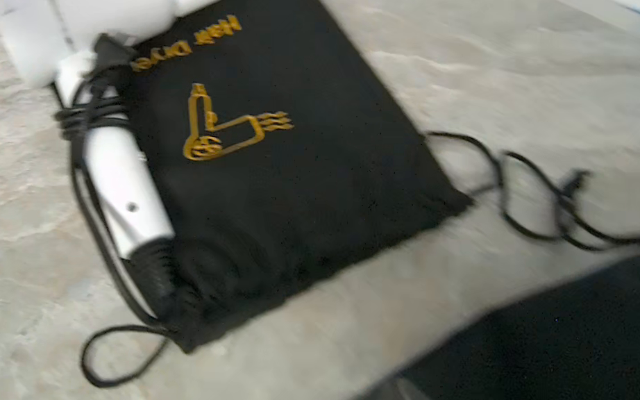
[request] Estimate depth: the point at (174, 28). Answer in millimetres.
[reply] Approx. 322 millimetres
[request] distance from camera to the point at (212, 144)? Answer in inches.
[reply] Approx. 11.6 inches
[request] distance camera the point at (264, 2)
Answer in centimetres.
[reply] Approx. 33.3 centimetres
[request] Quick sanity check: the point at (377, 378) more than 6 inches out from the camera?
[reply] Yes
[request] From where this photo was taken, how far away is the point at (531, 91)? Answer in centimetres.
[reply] Approx. 35.5 centimetres
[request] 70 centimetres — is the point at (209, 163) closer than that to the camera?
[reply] Yes
